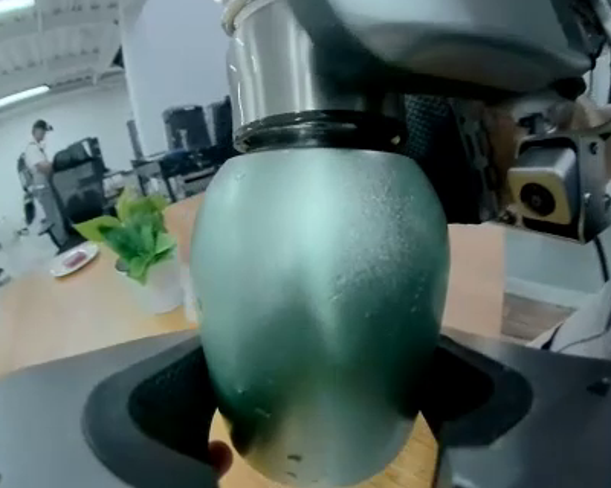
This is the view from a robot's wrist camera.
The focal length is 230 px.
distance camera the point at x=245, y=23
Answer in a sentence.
It's about 5 centimetres away.

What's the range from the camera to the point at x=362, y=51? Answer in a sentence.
That's 4 centimetres.

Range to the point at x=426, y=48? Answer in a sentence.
I'd say 3 centimetres.

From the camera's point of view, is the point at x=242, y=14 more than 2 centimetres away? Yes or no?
yes

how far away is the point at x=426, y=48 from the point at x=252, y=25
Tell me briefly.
Around 4 centimetres.

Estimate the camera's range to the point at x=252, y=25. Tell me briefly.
Depth: 4 centimetres.

